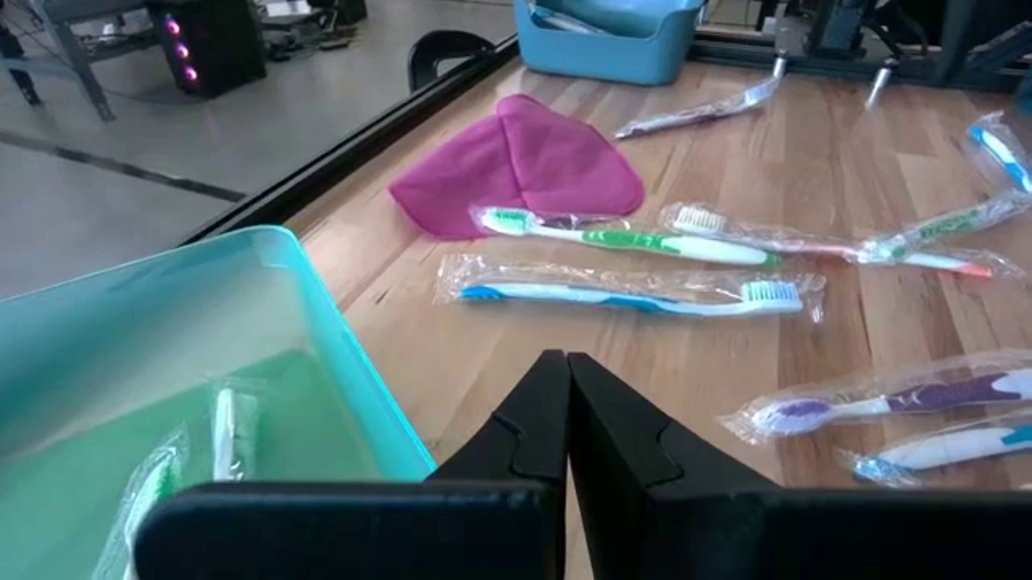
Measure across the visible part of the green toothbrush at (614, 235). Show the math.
Actual span ≈ 19.3 cm
Edges: (476, 216), (779, 258)
Span in the image = √((779 − 476)² + (258 − 216)²) = 306 px
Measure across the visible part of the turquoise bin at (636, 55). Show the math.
Actual span ≈ 18.5 cm
Edges: (520, 42), (689, 42)
Span in the image = 689 − 520 = 169 px
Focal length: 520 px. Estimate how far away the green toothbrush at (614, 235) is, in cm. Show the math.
Distance = focal length × actual span / span in the image = 520 × 19.3 / 306 = 32.8 cm
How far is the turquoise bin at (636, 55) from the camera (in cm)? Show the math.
Distance = focal length × actual span / span in the image = 520 × 18.5 / 169 = 56.9 cm
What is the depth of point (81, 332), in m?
0.211
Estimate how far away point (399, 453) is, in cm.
17.9
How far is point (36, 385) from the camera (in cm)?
21.2
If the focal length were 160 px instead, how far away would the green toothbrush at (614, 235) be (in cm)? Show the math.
Distance = focal length × actual span / span in the image = 160 × 19.3 / 306 = 10.1 cm
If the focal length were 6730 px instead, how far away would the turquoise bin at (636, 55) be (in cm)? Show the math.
Distance = focal length × actual span / span in the image = 6730 × 18.5 / 169 = 736.7 cm
